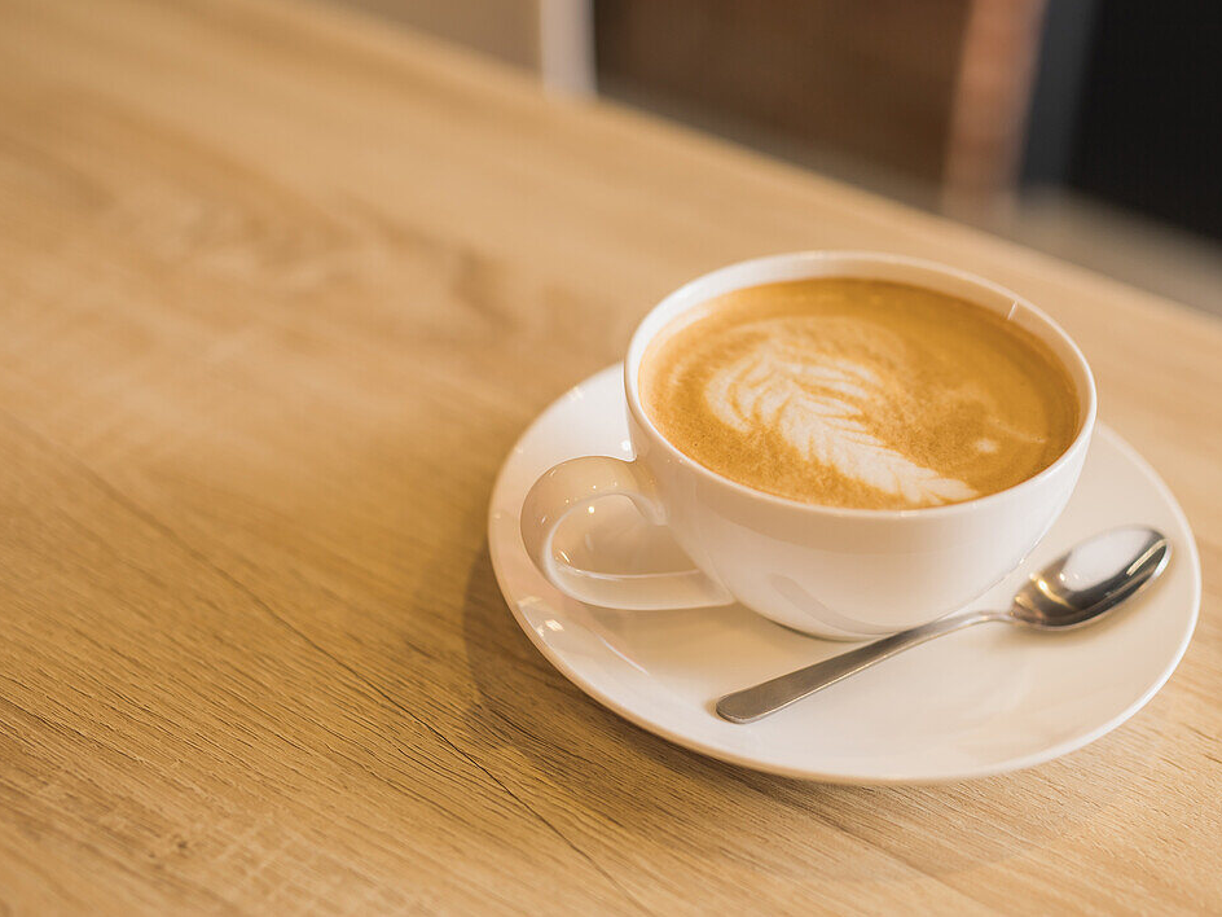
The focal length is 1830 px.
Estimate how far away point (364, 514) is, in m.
0.437
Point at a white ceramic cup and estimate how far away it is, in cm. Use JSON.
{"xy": [796, 534], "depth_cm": 36.3}
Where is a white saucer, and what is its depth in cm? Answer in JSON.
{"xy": [882, 703], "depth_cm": 37.9}
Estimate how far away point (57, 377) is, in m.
0.475
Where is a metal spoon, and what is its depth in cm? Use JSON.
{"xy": [1032, 608], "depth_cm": 40.1}
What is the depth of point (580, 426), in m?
0.441
